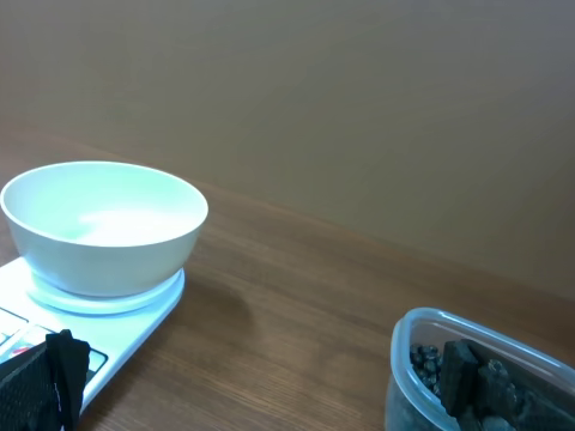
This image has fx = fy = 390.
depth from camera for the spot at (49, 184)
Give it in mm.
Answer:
350mm
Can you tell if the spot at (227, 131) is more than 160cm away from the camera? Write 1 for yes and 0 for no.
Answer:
0
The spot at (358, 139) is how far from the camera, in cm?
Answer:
58.5cm
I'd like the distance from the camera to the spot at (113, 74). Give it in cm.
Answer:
64.3cm
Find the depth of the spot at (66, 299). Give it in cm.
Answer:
29.3cm
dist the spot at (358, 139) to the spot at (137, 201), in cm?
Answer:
33.6cm
